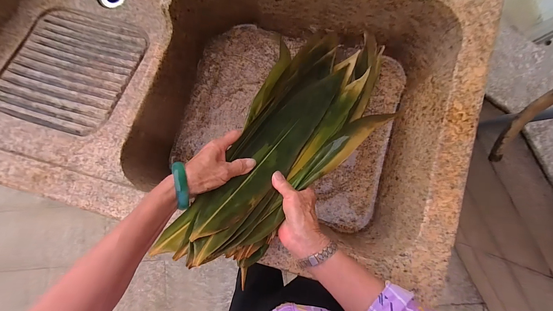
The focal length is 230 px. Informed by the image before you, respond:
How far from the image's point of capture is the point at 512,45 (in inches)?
22.86

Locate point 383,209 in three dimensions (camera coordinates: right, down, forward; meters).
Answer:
(0.229, 0.116, 0.498)

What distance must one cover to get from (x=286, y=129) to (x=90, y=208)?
0.35 meters

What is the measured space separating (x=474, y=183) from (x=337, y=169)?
603 millimetres

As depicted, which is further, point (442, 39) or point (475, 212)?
point (475, 212)

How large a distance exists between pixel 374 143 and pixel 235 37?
0.45 meters

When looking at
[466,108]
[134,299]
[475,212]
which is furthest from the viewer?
[134,299]

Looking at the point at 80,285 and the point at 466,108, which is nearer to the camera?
the point at 80,285

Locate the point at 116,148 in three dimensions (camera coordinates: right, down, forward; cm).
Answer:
(-28.2, -1.2, 41.1)

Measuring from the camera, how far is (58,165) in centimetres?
40.3

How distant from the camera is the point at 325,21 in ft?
1.71

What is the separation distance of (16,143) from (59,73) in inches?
6.18

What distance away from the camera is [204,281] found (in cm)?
117.4

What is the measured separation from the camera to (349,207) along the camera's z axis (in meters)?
0.55

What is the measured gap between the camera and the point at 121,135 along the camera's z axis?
16.39 inches

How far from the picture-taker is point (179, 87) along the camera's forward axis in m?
0.54

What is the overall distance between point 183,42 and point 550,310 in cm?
132.2

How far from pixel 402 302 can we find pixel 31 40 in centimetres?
80.8

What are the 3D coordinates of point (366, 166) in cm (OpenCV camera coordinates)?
(21.9, 2.6, 56.6)

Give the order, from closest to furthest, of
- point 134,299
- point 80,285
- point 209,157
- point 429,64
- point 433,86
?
point 80,285 → point 209,157 → point 433,86 → point 429,64 → point 134,299

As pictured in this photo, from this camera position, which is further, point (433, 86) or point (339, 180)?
point (339, 180)

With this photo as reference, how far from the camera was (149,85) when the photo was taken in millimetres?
442

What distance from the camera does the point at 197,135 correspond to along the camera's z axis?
1.933 feet
